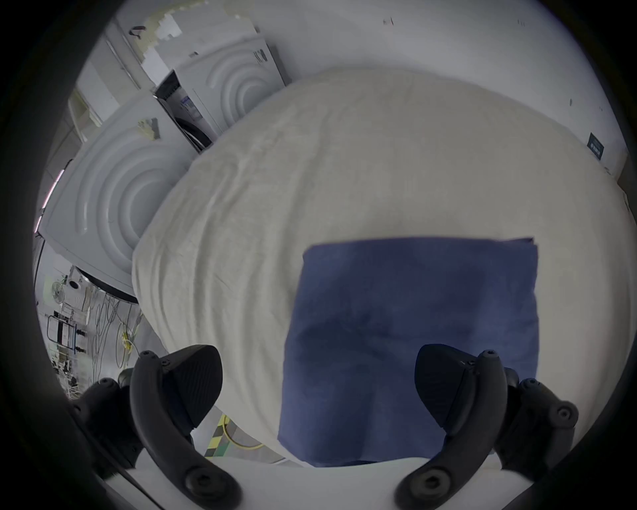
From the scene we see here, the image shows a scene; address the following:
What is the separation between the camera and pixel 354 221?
20.4cm

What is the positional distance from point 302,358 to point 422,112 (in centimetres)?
46.5

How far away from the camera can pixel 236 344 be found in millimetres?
177

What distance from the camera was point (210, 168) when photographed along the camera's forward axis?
1.237ft

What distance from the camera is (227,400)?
154 mm

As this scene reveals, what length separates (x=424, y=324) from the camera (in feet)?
0.46

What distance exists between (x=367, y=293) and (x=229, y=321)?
15.4 cm

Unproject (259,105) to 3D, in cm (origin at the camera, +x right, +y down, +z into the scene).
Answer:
(-22.0, -55.7, 53.2)

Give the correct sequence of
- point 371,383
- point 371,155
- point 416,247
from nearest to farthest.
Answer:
point 371,383, point 416,247, point 371,155

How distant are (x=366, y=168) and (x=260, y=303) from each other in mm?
215

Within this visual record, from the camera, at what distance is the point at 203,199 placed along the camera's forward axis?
31.8 centimetres

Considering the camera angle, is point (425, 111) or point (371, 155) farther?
point (425, 111)

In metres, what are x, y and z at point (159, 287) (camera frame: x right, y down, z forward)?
(-0.294, 0.058, 0.261)

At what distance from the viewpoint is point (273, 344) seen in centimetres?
16.9

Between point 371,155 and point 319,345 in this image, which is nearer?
point 319,345

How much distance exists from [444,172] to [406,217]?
3.92 inches

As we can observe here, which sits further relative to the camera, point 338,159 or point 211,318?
point 338,159

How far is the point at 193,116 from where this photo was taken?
484mm

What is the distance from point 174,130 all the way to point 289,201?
60.4cm

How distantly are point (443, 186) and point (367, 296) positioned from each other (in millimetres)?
168

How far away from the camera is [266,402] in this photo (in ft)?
0.47

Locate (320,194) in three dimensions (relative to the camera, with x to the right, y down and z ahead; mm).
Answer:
(2, -80, 235)

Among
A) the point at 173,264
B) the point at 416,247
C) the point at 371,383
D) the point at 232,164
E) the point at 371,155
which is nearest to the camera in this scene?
the point at 371,383
